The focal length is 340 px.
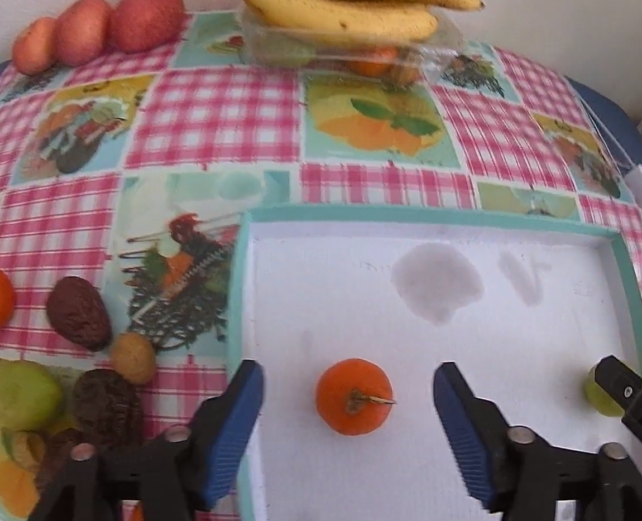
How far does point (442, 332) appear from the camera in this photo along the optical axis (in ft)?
0.594

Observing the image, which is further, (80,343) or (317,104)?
(317,104)

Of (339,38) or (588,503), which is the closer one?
(588,503)

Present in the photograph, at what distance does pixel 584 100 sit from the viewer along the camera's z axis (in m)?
0.340

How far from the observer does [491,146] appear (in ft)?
0.801

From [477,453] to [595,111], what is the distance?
51.4 centimetres

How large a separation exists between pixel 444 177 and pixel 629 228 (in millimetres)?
224

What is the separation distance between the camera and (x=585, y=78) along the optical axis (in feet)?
1.183

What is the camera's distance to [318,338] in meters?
0.173

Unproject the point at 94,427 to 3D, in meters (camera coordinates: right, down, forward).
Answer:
(-0.106, 0.074, 0.118)

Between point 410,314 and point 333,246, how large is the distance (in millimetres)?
57

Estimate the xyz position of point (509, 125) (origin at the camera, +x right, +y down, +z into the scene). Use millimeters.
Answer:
(172, -128, 266)

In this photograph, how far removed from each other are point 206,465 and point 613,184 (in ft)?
1.344

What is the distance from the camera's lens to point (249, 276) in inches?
6.91

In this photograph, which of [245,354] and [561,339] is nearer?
[245,354]

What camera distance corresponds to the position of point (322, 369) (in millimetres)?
166

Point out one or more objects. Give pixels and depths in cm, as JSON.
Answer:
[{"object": "white teal-rimmed tray", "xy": [624, 274], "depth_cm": 19.6}, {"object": "small round orange tangerine", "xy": [354, 397], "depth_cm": 13.4}]

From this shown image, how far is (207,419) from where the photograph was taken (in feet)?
0.270
